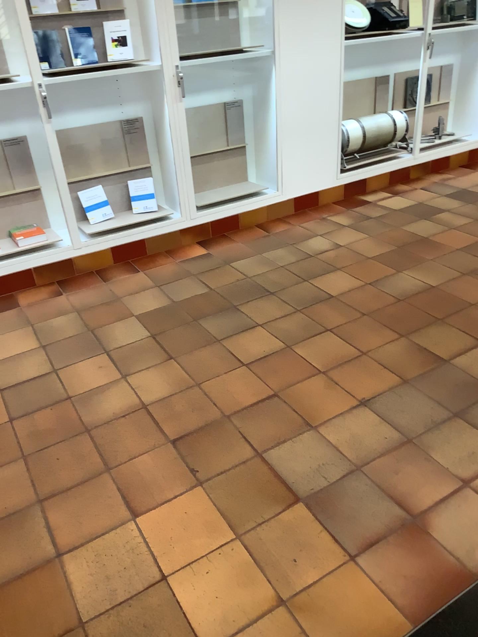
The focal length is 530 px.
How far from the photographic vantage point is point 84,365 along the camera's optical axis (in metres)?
2.52

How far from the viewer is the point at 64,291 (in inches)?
127

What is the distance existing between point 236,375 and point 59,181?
1.69 m

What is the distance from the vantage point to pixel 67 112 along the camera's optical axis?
3406 millimetres

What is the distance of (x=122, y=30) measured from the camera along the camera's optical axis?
10.6 feet

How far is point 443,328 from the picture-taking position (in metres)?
2.59

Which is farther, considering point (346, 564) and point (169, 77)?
point (169, 77)

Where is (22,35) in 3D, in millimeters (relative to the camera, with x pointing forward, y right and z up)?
(2990, -1218, 1564)

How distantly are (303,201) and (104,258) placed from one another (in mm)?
1662

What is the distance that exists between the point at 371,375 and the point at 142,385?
101cm

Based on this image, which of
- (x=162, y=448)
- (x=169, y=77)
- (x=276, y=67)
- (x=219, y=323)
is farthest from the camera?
(x=276, y=67)

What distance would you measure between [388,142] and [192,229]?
2020 mm

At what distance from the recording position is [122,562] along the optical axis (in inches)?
62.8

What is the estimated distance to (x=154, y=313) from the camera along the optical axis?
2.92 metres

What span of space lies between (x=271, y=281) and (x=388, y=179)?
210cm

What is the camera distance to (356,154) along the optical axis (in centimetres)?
440

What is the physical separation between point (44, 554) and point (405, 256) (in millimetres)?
2622

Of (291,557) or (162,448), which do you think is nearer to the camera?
(291,557)

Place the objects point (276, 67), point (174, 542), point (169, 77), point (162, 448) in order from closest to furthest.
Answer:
point (174, 542) → point (162, 448) → point (169, 77) → point (276, 67)

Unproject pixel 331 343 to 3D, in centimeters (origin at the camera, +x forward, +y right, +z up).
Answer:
(255, 45, -15)

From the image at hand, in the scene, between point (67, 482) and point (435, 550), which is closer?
point (435, 550)

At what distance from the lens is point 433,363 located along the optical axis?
2350mm

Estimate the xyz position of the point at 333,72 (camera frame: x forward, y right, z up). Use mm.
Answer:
(3873, 700, 1753)
